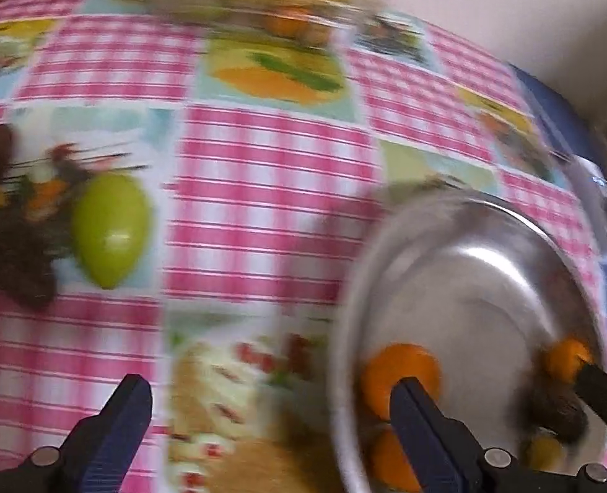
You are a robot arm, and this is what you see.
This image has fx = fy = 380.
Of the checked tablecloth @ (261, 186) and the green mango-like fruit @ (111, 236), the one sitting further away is the checked tablecloth.
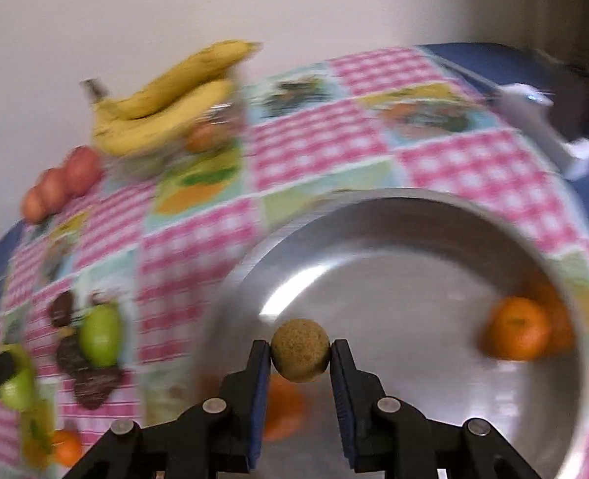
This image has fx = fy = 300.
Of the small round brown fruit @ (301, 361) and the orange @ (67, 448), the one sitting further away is the orange.
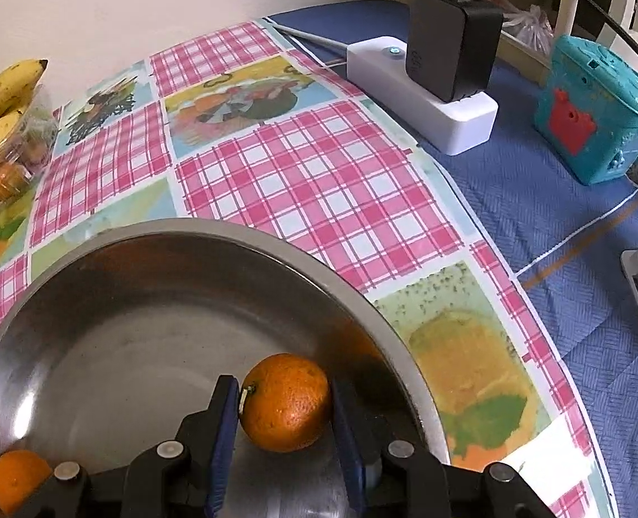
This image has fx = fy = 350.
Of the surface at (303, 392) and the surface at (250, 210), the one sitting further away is the surface at (250, 210).
